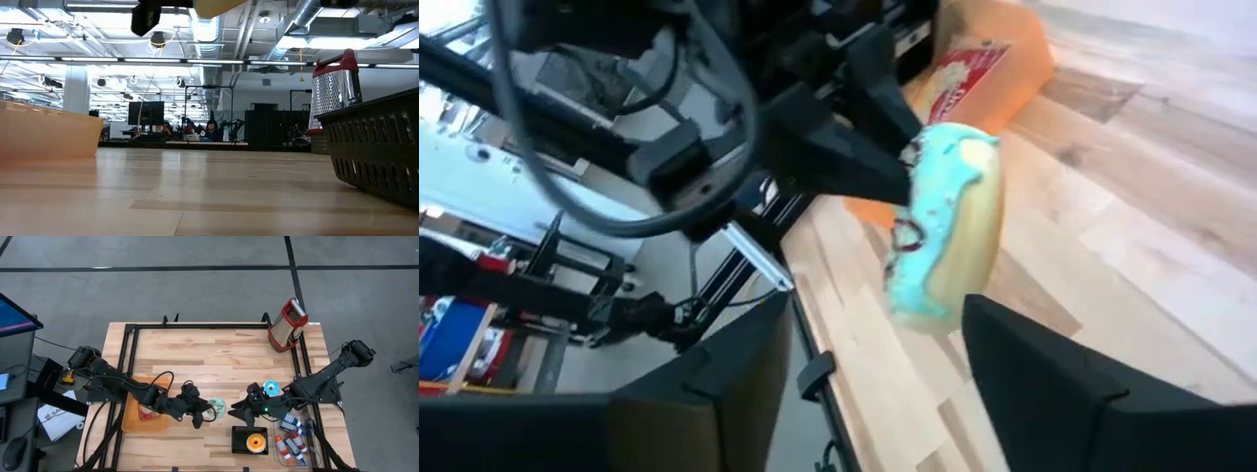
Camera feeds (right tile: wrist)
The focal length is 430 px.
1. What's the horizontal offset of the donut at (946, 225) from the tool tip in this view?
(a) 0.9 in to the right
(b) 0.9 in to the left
a
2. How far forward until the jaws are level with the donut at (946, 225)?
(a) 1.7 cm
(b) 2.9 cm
b
